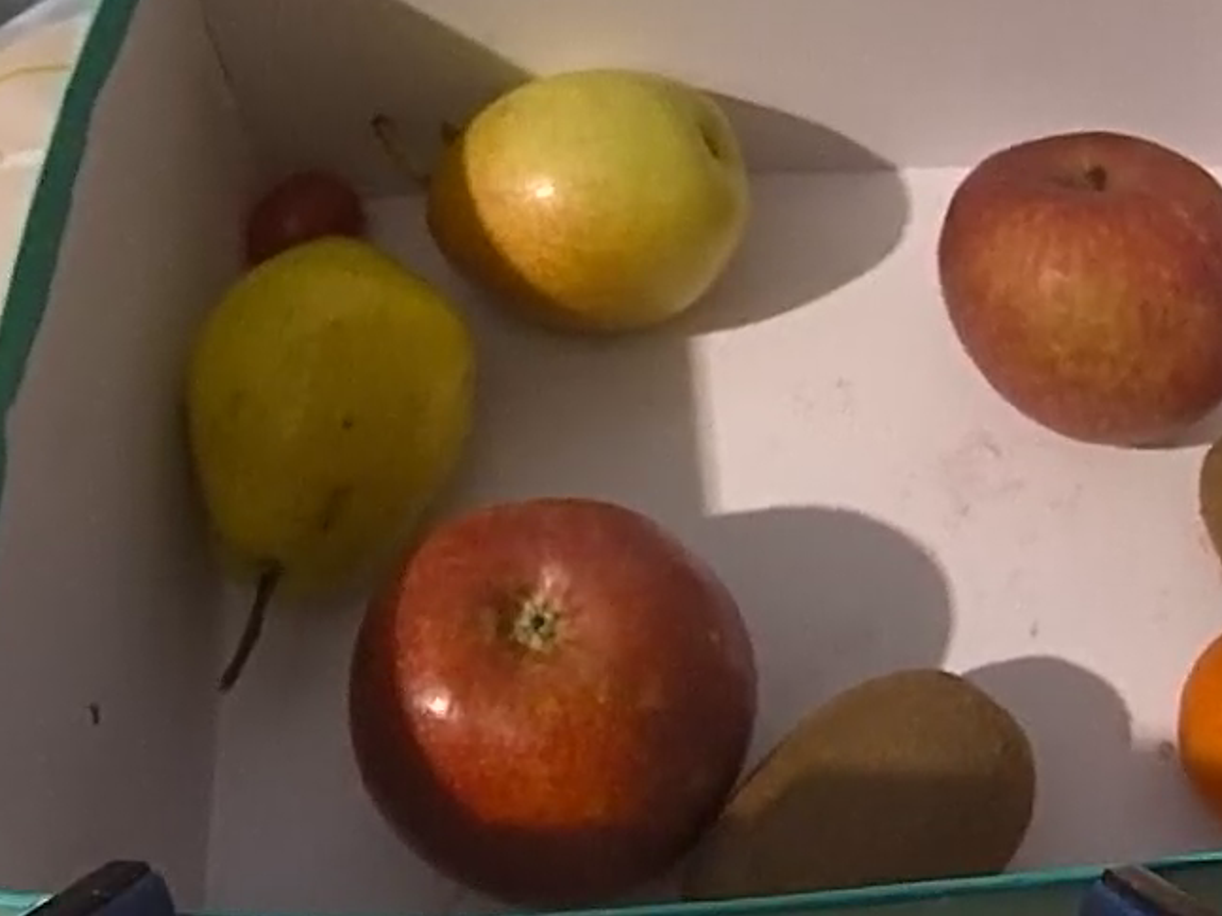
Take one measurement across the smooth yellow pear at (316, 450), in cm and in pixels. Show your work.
True size ≈ 5.3 cm
Edge pixels: (197, 472), (470, 422)
Size in pixels = √((470 - 197)² + (472 - 422)²) = 278 px
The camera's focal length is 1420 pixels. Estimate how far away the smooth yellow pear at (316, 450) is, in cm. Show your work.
Depth = focal length · true size / size in pixels = 1420 · 5.3 / 278 = 27.1 cm
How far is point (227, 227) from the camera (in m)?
0.30
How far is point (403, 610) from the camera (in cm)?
22.9
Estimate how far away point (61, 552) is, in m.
0.21
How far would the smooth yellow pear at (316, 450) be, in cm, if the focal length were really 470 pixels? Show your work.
Depth = focal length · true size / size in pixels = 470 · 5.3 / 278 = 9.0 cm
